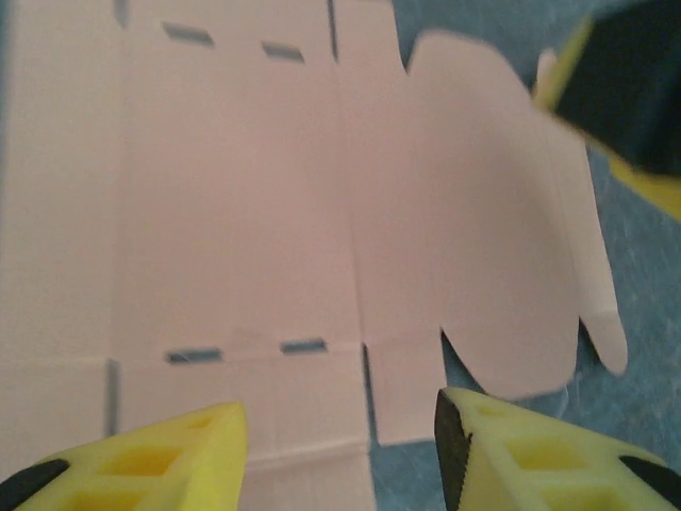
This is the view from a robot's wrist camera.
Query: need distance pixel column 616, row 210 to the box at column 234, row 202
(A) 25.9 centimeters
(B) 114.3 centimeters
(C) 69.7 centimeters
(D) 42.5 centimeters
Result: A
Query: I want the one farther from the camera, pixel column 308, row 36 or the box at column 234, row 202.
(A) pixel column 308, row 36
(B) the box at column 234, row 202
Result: A
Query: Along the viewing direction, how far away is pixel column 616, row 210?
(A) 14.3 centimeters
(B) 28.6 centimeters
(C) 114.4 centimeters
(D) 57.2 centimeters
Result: B
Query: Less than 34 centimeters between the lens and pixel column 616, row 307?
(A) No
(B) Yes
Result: B
